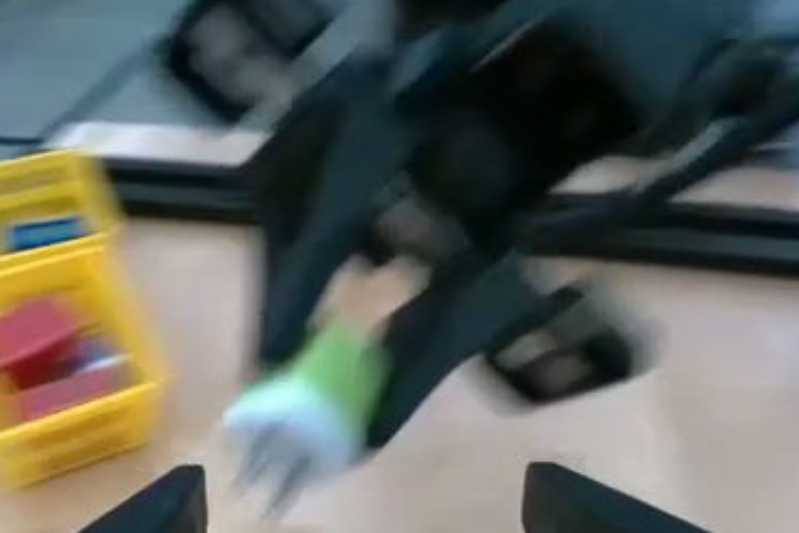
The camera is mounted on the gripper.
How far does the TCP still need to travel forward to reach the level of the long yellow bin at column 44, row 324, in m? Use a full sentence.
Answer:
The forward distance from the fingertips along the tool axis to the long yellow bin at column 44, row 324 is 0.302 m.
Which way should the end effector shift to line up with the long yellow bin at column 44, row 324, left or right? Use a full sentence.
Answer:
To line up with the long yellow bin at column 44, row 324, the gripper must shift left.
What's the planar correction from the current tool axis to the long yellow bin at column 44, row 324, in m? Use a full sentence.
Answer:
The alignment correction needed for the long yellow bin at column 44, row 324 in the gripper's own frame is 0.162 m left and 0.064 m down.
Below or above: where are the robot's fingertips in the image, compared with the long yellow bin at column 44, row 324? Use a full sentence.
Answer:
In the image, the robot's fingertips are below the long yellow bin at column 44, row 324.
